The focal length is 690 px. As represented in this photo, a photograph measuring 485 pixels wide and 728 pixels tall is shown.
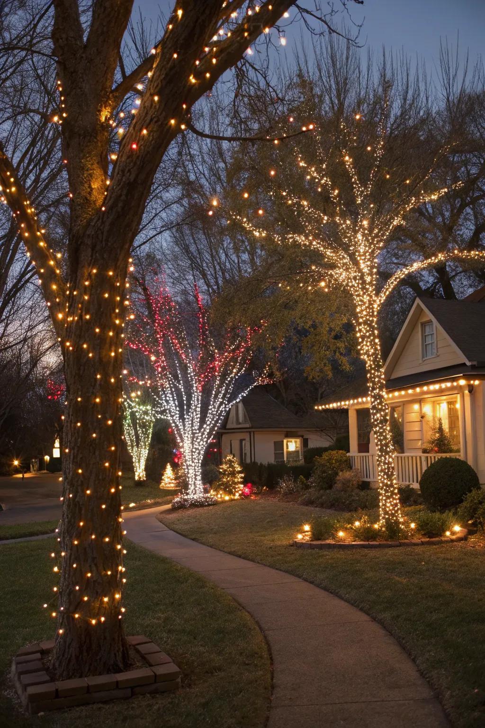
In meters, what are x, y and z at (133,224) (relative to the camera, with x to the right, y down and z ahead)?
(-0.83, -1.07, 5.25)

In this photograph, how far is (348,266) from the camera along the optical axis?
12.5m

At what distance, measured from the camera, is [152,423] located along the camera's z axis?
30.6 metres

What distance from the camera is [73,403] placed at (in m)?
5.17

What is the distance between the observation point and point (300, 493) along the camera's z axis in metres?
21.2

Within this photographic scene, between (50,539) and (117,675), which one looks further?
(50,539)

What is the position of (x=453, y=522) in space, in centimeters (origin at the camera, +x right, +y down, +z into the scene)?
(361, 270, 1170)

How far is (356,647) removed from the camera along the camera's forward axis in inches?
229

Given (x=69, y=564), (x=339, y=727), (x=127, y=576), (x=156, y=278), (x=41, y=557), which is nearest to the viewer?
(x=339, y=727)

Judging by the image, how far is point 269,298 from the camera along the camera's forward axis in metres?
14.9

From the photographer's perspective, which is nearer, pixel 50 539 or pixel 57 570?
pixel 57 570

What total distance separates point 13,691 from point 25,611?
2.86 metres

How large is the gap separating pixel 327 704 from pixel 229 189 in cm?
1242

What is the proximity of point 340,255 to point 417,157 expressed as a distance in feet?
16.2

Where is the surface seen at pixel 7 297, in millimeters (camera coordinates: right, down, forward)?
(-4313, -1214, 12609)

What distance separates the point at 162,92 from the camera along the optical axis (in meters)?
5.12

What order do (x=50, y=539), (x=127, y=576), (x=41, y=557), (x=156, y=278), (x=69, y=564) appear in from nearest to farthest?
(x=69, y=564)
(x=127, y=576)
(x=41, y=557)
(x=50, y=539)
(x=156, y=278)

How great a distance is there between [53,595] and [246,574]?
255 centimetres

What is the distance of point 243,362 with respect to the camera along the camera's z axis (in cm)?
2217

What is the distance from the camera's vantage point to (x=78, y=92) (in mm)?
5594

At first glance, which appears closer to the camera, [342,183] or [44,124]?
[44,124]

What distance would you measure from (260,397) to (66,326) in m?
27.9

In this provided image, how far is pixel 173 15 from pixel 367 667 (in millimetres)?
5212
